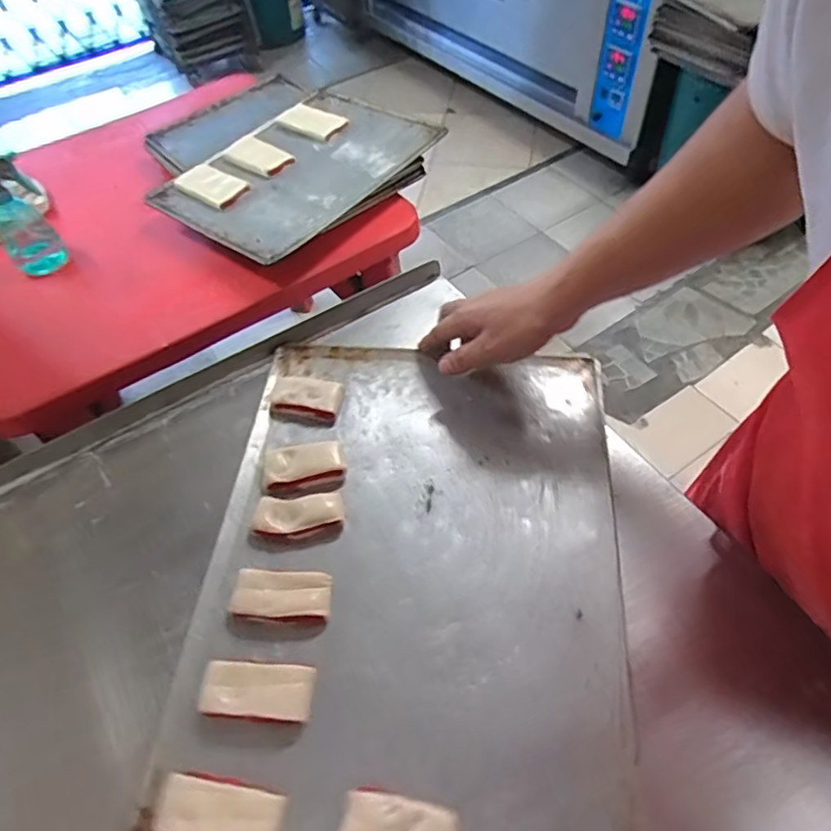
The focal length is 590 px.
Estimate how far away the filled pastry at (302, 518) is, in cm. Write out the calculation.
Endpoints: (251, 519), (344, 514)
Actual span ≈ 7.9 cm
Span in pixels = √((344 − 251)² + (519 − 514)²) = 93 px
Distance = focal length × actual span ÷ span in pixels = 590 × 7.9 ÷ 93 = 50.1 cm
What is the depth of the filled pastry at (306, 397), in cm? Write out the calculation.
Endpoints: (269, 393), (341, 404)
Actual span ≈ 7.1 cm
Span in pixels = √((341 − 269)² + (404 − 393)²) = 73 px
Distance = focal length × actual span ÷ span in pixels = 590 × 7.1 ÷ 73 = 57.4 cm
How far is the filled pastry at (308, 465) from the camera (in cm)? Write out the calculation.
Endpoints: (261, 475), (345, 462)
Actual span ≈ 7.6 cm
Span in pixels = √((345 − 261)² + (475 − 462)²) = 85 px
Distance = focal length × actual span ÷ span in pixels = 590 × 7.6 ÷ 85 = 52.8 cm
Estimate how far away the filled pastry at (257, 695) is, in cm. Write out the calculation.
Endpoints: (201, 684), (313, 695)
Actual span ≈ 8.0 cm
Span in pixels = √((313 − 201)² + (695 − 684)²) = 113 px
Distance = focal length × actual span ÷ span in pixels = 590 × 8.0 ÷ 113 = 41.8 cm
